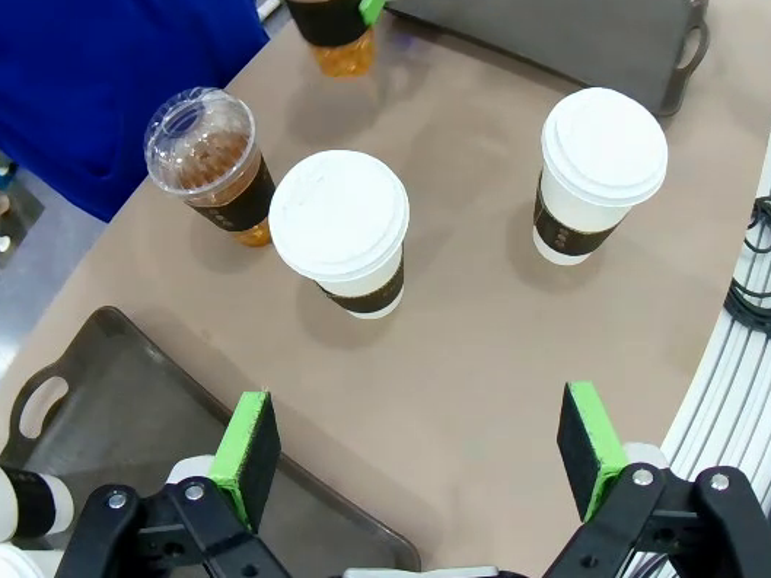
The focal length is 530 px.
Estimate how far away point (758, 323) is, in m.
0.545
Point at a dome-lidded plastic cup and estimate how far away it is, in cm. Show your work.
Location: (206, 159)
Edges: (193, 206), (253, 118)
Size in pixels = sqrt((253 - 193)**2 + (206 - 118)**2) = 107 px
True size ~ 8.1 cm
Distance = focal length * true size / size in pixels = 530 * 8.1 / 107 = 40.1 cm
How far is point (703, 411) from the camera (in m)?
0.529
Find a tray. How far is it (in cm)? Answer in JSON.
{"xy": [131, 417], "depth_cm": 45.0}
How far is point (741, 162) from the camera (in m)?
0.493
